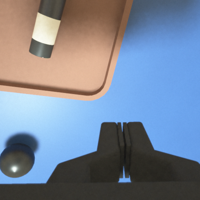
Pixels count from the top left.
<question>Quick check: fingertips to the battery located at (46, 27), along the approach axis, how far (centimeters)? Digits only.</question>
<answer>8.7</answer>
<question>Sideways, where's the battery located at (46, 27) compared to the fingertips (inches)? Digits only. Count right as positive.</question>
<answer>-2.4</answer>
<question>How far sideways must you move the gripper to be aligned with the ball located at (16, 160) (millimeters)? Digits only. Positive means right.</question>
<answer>-108</answer>
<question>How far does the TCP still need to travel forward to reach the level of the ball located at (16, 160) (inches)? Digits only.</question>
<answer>2.9</answer>
